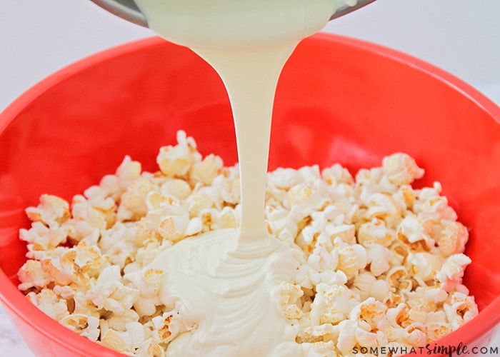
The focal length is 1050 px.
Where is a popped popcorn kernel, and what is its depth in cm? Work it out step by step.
Position in the image: (49, 210)
Opposite edges: (26, 212), (68, 209)
Size in the image = √((68 - 26)² + (212 - 209)²) = 42 px
Actual size ≈ 2.4 cm
Depth = focal length · actual size / size in the image = 1050 · 2.4 / 42 = 60.0 cm
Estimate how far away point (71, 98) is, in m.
0.606
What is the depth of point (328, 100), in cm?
63.9
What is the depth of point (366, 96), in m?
0.628
